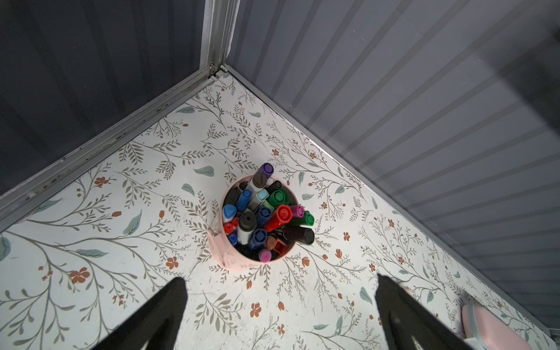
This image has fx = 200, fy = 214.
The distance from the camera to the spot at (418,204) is 20.1 inches.
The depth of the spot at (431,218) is 20.4 inches.
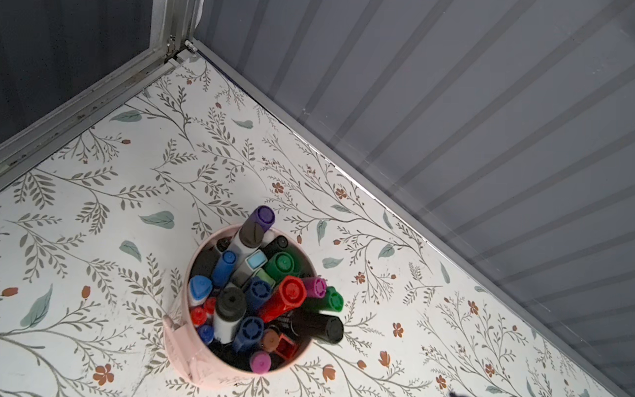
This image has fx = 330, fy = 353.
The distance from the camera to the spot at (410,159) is 19.1 inches.
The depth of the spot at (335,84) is 18.0 inches.
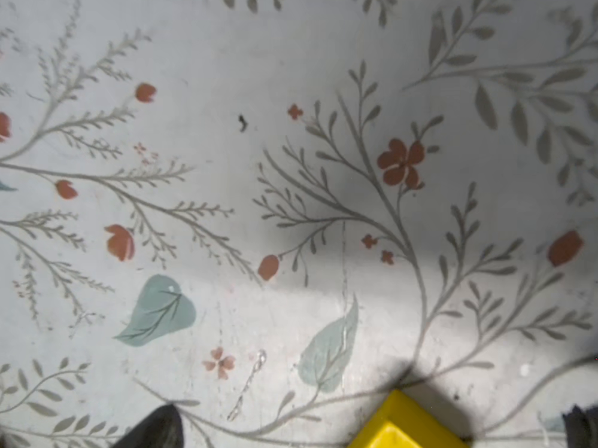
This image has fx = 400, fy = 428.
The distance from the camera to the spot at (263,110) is 4.6 inches.
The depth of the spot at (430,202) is 4.1 inches.
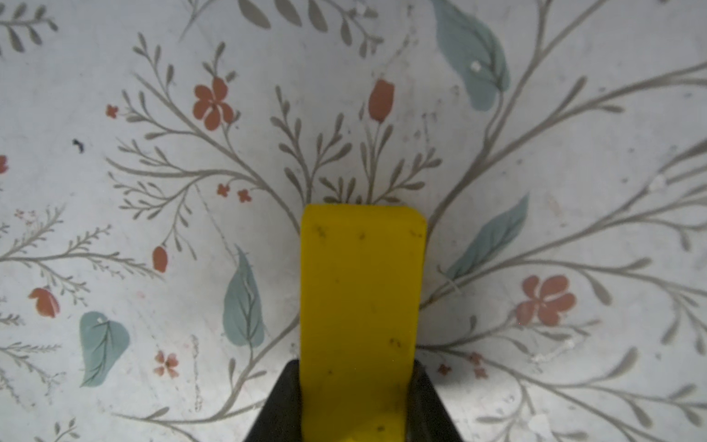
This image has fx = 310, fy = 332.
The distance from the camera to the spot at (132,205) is 3.9 inches.
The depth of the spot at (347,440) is 3.3 inches.
